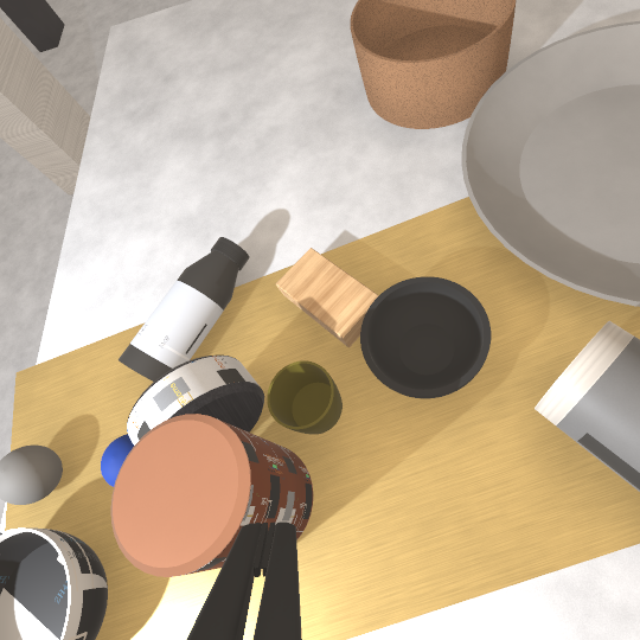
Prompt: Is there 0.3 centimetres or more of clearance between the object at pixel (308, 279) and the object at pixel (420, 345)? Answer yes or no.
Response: yes

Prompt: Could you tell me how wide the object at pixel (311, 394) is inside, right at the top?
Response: 4.3 centimetres

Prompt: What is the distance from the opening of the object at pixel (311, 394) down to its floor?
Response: 3.6 centimetres

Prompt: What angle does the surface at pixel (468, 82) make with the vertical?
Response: 2°

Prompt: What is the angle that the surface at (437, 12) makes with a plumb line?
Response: 2°

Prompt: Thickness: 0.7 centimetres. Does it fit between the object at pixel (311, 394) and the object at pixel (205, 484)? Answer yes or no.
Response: yes

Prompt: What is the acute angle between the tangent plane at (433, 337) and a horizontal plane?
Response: 0°

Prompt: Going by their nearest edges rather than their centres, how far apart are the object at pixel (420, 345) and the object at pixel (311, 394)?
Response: 2.6 centimetres

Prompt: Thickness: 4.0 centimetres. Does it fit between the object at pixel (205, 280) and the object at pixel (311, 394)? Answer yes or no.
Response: yes

